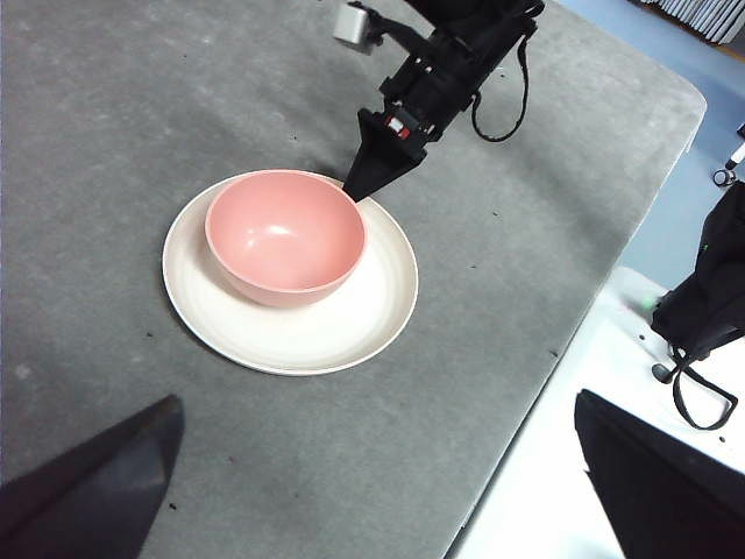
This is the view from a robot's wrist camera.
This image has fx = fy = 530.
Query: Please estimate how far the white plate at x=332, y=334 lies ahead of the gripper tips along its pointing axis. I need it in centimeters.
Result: ~27.0 centimeters
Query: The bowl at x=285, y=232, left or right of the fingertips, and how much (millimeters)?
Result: left: 84 millimeters
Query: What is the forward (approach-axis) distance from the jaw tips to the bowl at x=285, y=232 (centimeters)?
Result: ~34.0 centimeters
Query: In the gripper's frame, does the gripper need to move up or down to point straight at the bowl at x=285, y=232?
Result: down
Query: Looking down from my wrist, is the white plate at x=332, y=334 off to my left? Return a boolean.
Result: true
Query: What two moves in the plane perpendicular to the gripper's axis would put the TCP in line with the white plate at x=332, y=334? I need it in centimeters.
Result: left: 4.0 centimeters; down: 11.5 centimeters
